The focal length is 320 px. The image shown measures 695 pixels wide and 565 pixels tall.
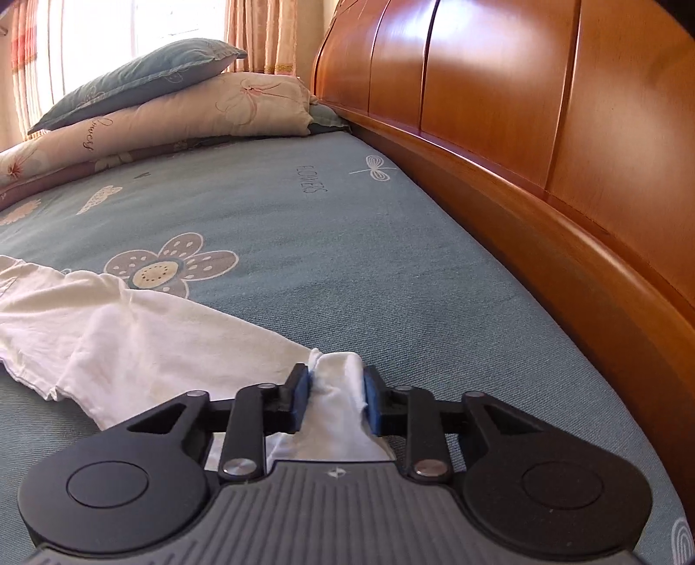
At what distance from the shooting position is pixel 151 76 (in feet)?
1.964

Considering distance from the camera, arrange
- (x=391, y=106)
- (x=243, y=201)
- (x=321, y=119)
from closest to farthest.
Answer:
(x=243, y=201) < (x=391, y=106) < (x=321, y=119)

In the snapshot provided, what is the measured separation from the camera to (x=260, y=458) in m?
0.062

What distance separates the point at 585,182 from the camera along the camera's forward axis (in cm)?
17.0

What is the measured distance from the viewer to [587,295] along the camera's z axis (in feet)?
0.584

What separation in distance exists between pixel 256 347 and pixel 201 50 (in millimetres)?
859

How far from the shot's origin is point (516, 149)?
9.31 inches

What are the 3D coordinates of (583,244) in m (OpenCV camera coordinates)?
(0.157, -0.034, 0.160)

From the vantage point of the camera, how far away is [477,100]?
27.4cm

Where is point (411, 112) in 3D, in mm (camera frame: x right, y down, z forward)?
(113, -280, 423)

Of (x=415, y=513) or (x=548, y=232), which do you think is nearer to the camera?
(x=415, y=513)

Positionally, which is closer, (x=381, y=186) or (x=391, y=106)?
(x=381, y=186)

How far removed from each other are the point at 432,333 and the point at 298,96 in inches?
30.05

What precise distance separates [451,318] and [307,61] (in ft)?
7.561

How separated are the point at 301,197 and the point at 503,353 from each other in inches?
11.23

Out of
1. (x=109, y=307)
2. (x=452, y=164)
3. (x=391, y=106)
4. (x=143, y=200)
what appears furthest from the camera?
(x=391, y=106)

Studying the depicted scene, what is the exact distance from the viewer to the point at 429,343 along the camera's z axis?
0.183 meters

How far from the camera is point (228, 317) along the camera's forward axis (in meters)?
0.168

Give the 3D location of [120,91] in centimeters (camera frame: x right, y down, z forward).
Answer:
(-59.6, -57.0, 60.3)

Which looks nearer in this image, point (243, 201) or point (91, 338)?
point (91, 338)

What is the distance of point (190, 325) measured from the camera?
0.164 m

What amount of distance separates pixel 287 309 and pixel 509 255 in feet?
0.652

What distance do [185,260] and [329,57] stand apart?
1088 millimetres
